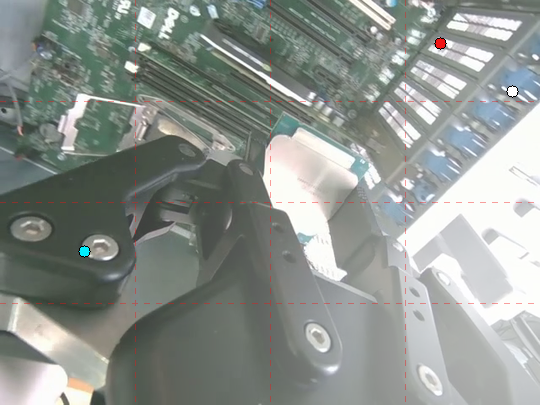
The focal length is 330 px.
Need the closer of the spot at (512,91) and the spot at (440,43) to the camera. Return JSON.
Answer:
{"result": "spot at (512,91)"}
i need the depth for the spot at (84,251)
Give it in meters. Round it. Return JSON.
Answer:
{"result_m": 0.06}
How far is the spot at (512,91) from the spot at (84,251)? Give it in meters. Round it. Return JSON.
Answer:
{"result_m": 0.23}
